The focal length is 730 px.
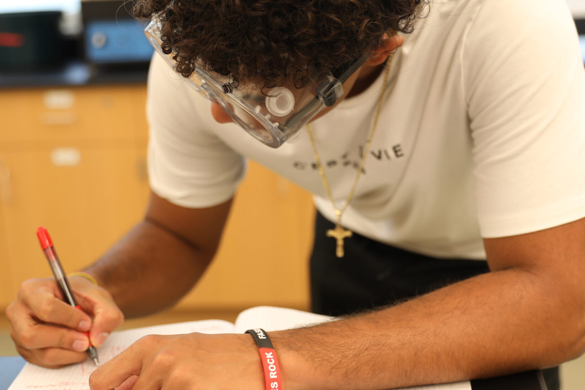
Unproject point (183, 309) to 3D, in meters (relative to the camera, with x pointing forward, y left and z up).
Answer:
(2.88, 0.43, -0.45)

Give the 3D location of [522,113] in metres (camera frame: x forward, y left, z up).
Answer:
(0.87, -0.28, 0.10)

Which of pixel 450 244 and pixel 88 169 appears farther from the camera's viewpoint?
pixel 88 169

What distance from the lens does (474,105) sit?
96 centimetres

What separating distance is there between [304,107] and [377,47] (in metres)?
0.10

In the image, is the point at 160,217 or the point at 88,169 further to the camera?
the point at 88,169

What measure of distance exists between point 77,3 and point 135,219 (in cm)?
119

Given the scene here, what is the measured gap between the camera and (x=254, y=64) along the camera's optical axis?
2.48 feet

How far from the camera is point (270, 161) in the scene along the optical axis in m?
1.19

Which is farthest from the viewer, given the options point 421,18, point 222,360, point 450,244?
point 450,244

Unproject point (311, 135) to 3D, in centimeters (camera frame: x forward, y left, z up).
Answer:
(112, -3, 9)

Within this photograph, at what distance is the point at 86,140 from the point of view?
2674mm

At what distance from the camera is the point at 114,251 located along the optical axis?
46.5 inches

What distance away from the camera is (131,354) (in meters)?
0.75

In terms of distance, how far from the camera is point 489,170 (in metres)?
0.90

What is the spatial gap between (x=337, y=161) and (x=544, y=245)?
0.39 m

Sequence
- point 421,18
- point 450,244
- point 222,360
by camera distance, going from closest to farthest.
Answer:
point 222,360, point 421,18, point 450,244

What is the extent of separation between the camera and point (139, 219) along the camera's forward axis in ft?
9.17

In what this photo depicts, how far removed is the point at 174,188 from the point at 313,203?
139cm

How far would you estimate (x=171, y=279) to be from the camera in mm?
1222

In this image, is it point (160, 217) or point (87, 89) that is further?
point (87, 89)

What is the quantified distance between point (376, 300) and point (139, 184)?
1.60 meters

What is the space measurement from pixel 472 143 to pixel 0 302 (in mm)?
2346
